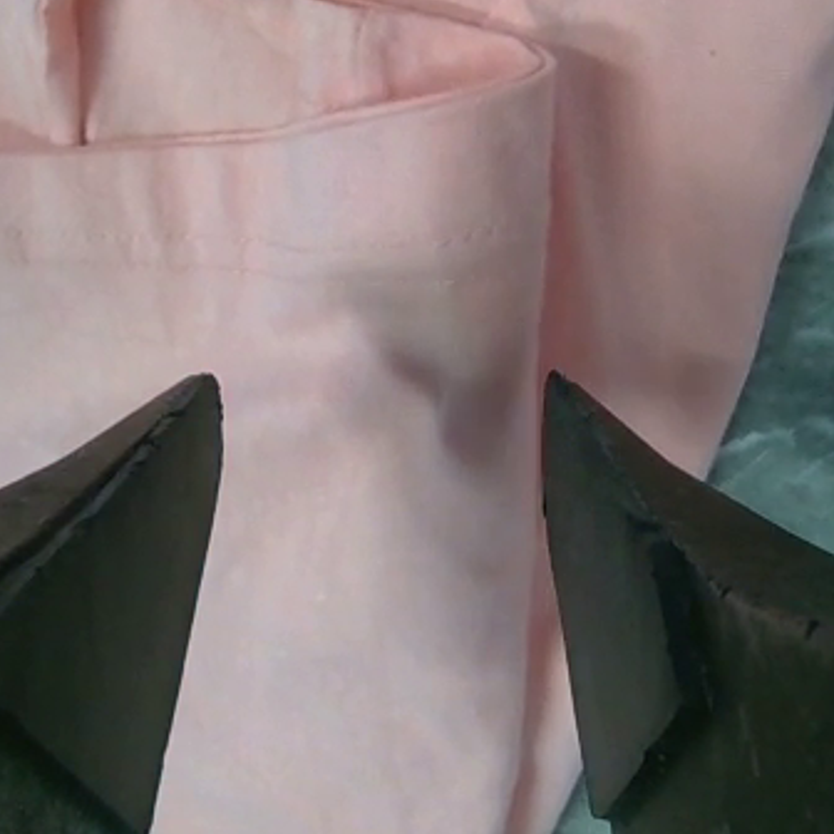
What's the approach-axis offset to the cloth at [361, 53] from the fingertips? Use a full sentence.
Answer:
The remaining forward travel before the fingers are even with the cloth is 4.8 centimetres.
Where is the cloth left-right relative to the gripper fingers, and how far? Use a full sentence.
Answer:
I need to move sideways to line up with the cloth, and the move is 0.3 centimetres left.
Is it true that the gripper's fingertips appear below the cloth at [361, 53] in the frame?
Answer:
Yes.
